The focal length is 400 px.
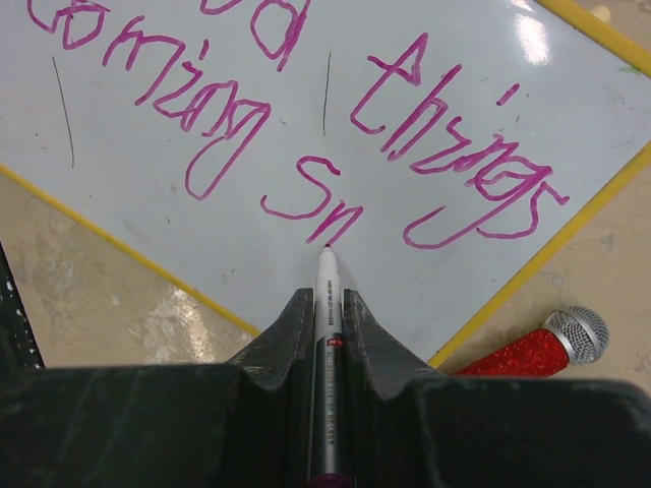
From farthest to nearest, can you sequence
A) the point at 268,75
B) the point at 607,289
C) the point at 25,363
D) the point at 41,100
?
the point at 607,289 → the point at 25,363 → the point at 41,100 → the point at 268,75

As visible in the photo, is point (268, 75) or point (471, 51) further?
point (268, 75)

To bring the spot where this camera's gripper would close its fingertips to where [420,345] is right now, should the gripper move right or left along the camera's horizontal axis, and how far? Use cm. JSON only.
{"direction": "right", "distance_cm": 4.6}

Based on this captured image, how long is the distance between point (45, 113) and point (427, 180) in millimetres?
197

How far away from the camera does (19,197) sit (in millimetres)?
342

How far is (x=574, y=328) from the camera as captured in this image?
33.5 cm

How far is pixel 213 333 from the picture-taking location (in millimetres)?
346

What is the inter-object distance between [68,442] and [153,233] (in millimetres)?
206

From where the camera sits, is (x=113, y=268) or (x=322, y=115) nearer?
(x=322, y=115)

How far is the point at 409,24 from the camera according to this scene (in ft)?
0.513

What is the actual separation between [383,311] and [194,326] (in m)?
0.205

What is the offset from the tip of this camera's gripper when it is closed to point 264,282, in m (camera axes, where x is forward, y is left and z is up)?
(0.066, 0.035, 0.001)

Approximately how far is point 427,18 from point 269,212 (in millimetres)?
109

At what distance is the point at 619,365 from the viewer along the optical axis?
38.2 cm

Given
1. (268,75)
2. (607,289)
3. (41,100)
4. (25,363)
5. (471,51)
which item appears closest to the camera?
(471,51)

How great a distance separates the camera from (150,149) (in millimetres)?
200

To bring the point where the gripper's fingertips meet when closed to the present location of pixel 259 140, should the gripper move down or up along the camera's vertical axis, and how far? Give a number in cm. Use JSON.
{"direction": "up", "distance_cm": 6.9}

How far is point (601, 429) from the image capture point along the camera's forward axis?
3.1 centimetres

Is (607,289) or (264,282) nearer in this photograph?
(264,282)

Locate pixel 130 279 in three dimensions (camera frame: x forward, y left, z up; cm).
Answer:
(34.4, 17.5, -2.5)

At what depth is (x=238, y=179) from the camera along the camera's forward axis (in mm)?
196

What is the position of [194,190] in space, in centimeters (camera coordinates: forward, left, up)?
(20.4, 7.1, 3.0)

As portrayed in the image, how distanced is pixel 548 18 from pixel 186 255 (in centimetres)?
19.7

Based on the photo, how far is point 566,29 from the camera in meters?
0.145

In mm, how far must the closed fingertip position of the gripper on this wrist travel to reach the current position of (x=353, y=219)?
54

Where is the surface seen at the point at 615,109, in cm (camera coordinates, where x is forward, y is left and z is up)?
(15.0, -10.7, 5.4)

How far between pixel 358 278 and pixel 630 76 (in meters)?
0.136
